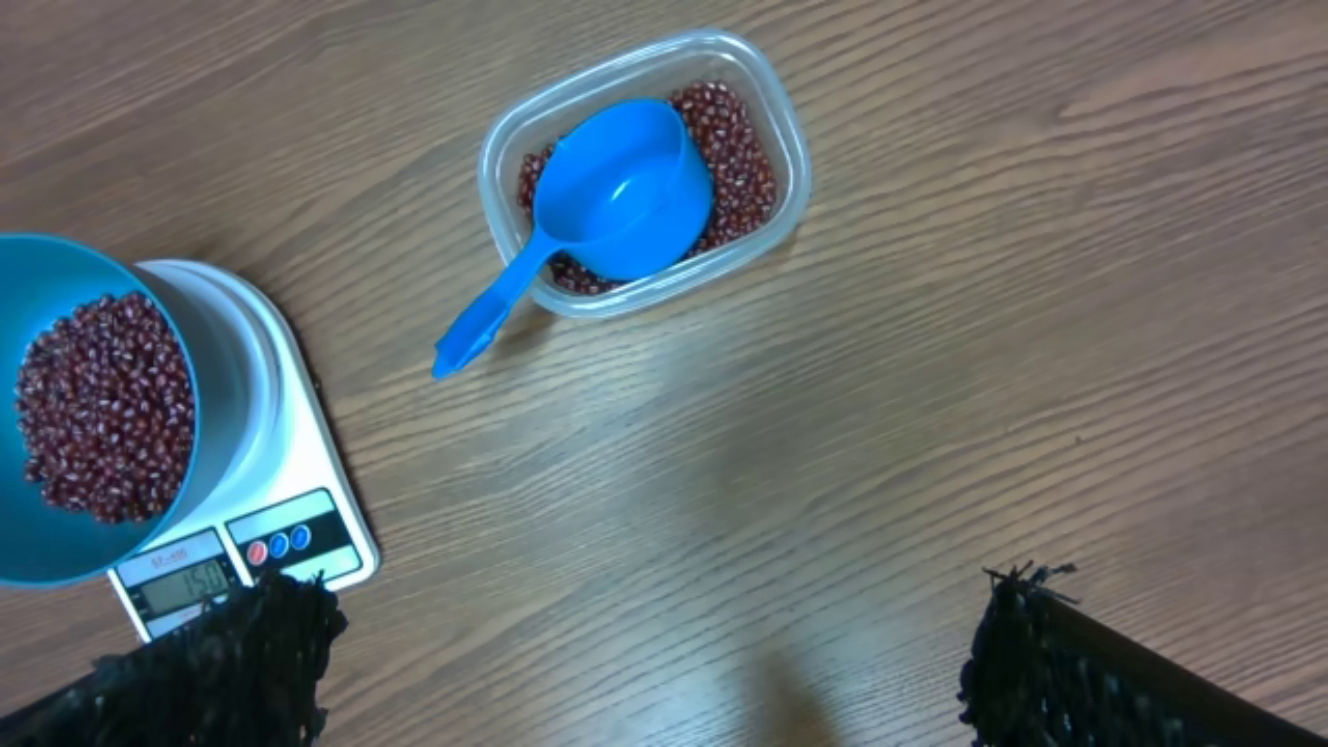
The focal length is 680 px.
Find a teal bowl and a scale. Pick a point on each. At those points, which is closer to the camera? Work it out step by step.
Teal bowl: at (63, 548), depth ≈ 34.1 cm
Scale: at (279, 519), depth ≈ 39.8 cm
Depths: 34.1 < 39.8
Closer: teal bowl
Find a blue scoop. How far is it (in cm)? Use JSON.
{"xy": [625, 194], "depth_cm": 34.3}
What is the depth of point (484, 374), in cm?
41.2
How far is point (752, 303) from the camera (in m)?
0.406
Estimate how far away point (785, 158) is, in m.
0.339
